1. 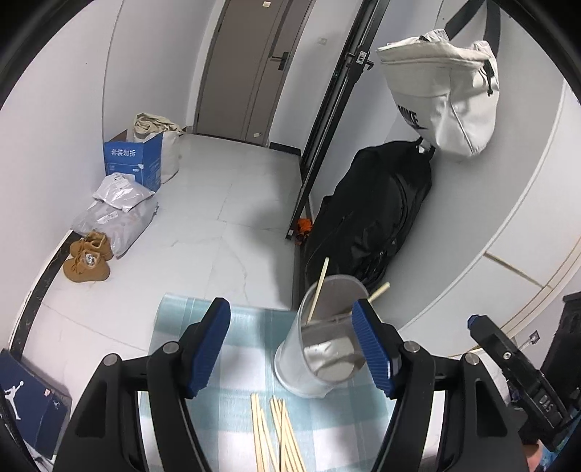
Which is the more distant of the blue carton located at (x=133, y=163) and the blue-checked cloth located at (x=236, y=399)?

That would be the blue carton.

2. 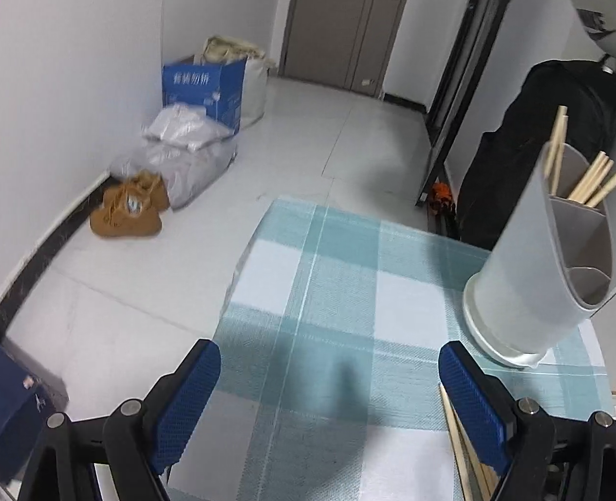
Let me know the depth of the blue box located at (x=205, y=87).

The blue box located at (x=205, y=87) sits about 99.1 cm away.

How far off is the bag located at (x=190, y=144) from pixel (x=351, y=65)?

Somewhere around 168.8 cm.

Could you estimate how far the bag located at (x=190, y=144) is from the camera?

94.5 cm or so.

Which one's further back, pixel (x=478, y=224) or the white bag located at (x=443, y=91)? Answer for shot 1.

Pixel (x=478, y=224).

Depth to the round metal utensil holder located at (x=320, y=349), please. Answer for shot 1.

Estimated at 26.9 cm.

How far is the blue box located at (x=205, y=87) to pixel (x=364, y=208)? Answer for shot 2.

approx 77.2 cm

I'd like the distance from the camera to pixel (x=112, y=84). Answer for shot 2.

It's roughly 73.1 cm from the lens.

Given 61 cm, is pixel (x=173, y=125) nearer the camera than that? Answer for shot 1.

no

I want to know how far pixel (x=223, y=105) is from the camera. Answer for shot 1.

Depth: 189.8 cm.

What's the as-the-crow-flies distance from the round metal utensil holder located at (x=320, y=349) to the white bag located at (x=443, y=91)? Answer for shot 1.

It comes to 41.4 cm.

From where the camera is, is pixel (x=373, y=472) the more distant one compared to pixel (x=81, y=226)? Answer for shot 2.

no

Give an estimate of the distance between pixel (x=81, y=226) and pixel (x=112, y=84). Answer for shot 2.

Straight line: 48.6 cm.

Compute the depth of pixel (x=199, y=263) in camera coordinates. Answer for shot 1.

About 93.0 cm from the camera.

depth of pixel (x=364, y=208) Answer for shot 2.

I'd estimate 104.4 cm.

